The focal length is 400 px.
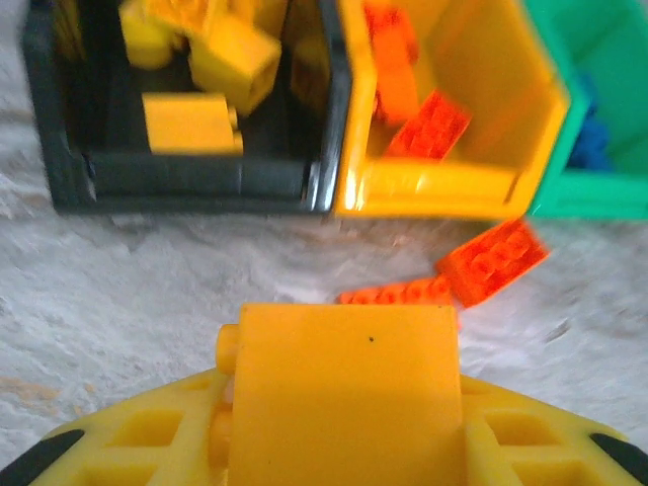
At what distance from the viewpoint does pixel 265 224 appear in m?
0.217

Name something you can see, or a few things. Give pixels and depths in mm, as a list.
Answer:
- black bin [192,181]: 172 mm
- yellow brick [344,395]: 65 mm

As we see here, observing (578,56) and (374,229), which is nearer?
(374,229)

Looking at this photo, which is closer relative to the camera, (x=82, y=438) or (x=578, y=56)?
(x=82, y=438)

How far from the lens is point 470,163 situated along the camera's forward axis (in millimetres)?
267

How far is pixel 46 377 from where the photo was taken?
161mm

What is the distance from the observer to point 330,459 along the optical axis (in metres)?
0.063

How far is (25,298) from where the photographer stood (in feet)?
0.557

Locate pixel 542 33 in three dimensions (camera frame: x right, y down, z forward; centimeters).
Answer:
(12.3, -12.1, 22.6)

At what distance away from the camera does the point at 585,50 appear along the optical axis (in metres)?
0.313

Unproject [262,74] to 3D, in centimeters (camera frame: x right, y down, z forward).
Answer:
(-3.7, -9.5, 22.2)

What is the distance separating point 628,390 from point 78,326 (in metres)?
0.308

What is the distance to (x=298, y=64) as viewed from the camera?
219 millimetres

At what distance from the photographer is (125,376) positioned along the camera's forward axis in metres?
0.169

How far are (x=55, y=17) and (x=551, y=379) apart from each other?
11.53 inches

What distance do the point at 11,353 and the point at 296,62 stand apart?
0.195m

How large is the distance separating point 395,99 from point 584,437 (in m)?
0.205

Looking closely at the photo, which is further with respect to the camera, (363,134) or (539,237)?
(539,237)
